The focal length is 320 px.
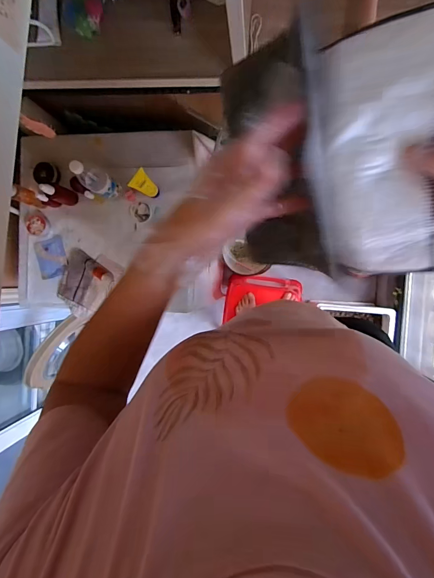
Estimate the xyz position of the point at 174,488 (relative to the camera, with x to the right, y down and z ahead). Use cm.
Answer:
(-2.4, 11.2, 18.1)

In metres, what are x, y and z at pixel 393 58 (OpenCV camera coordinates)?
(0.139, -0.182, 0.254)

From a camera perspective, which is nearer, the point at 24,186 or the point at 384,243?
the point at 384,243

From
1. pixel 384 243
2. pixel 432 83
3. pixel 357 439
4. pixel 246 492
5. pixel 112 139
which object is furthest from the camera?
pixel 112 139

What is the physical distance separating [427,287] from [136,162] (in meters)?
1.353

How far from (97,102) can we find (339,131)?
3.867ft

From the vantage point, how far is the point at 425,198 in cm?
29.1

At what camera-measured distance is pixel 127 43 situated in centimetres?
61.4

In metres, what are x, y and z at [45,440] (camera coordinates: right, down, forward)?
(-0.141, 0.124, 0.266)

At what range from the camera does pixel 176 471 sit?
0.189 m

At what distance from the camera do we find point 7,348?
1526 mm

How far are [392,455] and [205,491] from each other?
0.355 feet

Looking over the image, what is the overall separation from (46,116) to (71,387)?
1193 mm

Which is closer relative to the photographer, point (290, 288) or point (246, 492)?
point (246, 492)

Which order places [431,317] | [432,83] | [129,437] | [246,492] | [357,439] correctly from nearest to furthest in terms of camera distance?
[246,492] < [357,439] < [129,437] < [432,83] < [431,317]

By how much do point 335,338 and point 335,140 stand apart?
183mm

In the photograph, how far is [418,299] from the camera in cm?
149.0

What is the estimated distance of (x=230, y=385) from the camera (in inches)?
9.10

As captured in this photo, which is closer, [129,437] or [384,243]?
[129,437]

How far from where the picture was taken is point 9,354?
60.66 inches

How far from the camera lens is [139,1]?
573 mm

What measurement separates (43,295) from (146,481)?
3.499ft

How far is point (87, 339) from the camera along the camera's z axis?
32.3 cm
